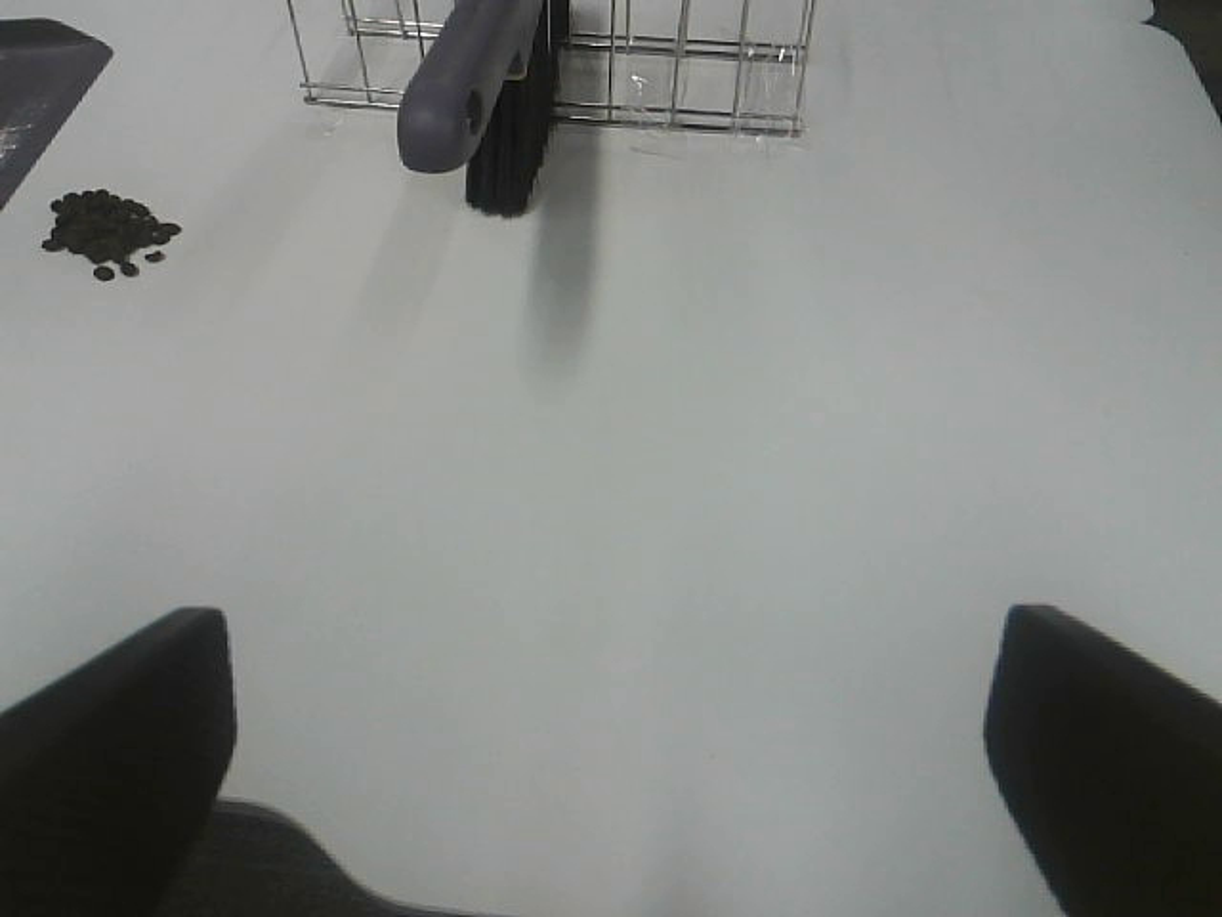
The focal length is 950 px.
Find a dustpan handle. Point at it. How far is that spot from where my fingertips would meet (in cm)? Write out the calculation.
Where the fingertips would meet: at (613, 674), depth ≈ 12.0 cm
Dustpan handle: at (485, 39), depth ≈ 38.5 cm
Forward = object depth − fingertip depth = 38.5 − 12.0 = 26.5 cm
Right of the fingertips ≈ -5.0 cm
Down from the fingertips ≈ -18.6 cm
Distance = √(forward² + right² + down²) = √(26.5² + (-5.0)² + (-18.6)²) = 32.8 cm
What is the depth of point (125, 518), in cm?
40.5
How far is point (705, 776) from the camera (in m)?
0.339
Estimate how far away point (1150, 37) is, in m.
0.634
